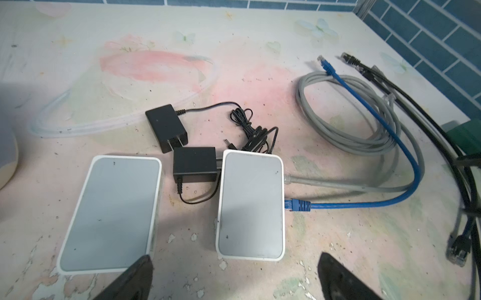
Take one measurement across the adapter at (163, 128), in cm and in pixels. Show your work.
True size ≈ 3.4 cm
Edges: (154, 133), (180, 121)
Size in pixels = √((180 - 154)² + (133 - 121)²) = 29 px
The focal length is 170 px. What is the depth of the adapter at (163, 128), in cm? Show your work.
Depth = focal length · true size / size in pixels = 170 · 3.4 / 29 = 19.9 cm
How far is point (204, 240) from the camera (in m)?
0.184
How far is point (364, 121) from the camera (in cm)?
32.2
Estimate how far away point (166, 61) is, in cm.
30.1
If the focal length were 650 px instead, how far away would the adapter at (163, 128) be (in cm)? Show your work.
Depth = focal length · true size / size in pixels = 650 · 3.4 / 29 = 76.2 cm
